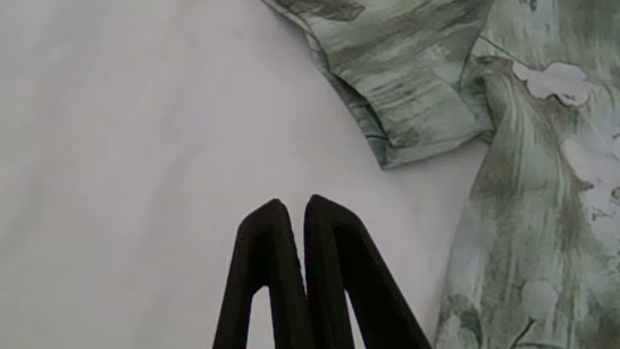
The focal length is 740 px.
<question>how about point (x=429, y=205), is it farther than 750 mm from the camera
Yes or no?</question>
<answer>No</answer>
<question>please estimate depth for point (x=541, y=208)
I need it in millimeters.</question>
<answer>331 mm</answer>
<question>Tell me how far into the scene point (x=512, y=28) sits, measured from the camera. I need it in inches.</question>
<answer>16.3 in</answer>
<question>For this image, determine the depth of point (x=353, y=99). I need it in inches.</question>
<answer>15.0 in</answer>
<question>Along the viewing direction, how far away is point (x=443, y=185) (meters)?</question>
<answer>0.359 m</answer>
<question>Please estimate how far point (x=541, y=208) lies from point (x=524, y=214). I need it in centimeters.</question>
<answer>0.7 cm</answer>
